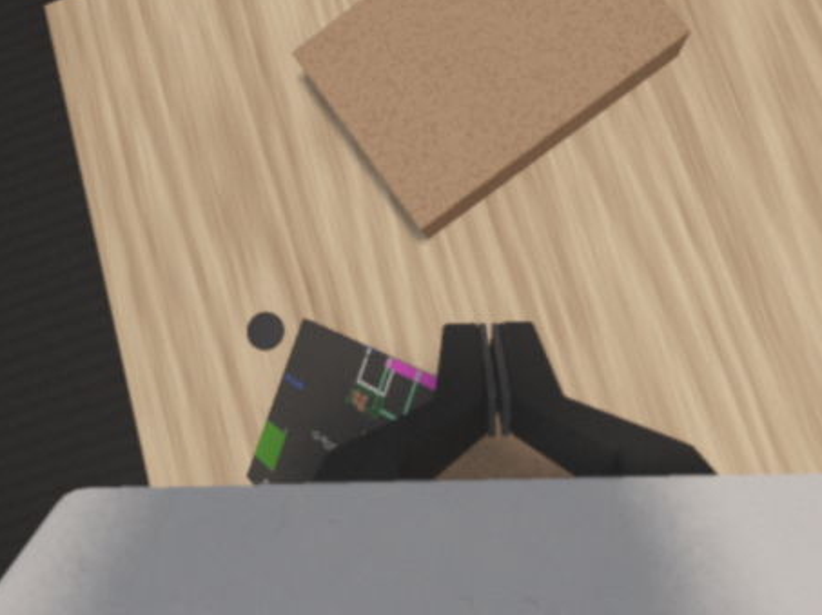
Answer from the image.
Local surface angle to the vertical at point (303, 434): 50°
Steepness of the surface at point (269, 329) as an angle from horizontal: 0°
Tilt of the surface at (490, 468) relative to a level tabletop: 0°
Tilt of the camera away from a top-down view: 11°
